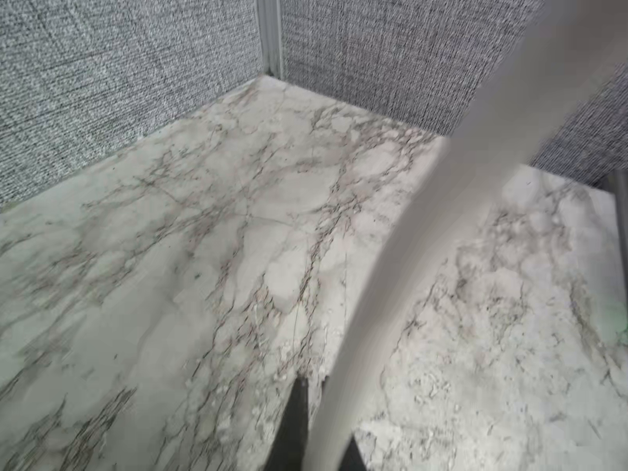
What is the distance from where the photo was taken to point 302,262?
30.8 cm

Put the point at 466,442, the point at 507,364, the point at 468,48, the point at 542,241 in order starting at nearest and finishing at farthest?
1. the point at 466,442
2. the point at 507,364
3. the point at 542,241
4. the point at 468,48

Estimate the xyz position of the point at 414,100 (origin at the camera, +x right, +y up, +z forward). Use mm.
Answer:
(203, 256, 545)

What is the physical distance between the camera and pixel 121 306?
264 mm

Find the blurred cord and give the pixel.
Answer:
(391,265)

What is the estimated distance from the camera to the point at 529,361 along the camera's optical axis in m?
0.254

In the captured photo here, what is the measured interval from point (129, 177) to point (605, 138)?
2.437ft

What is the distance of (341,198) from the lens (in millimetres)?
377

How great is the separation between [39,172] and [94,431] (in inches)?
14.17

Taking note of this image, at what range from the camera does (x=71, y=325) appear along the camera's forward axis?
0.818 feet

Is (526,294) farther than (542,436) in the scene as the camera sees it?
Yes

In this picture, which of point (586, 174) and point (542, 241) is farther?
point (586, 174)

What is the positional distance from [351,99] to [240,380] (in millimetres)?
577

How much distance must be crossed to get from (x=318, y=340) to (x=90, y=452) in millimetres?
194

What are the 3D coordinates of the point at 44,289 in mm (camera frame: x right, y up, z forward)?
(-283, -53, 270)

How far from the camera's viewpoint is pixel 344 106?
0.534 meters

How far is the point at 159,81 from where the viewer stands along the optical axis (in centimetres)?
46.3

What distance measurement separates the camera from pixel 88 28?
36.5cm
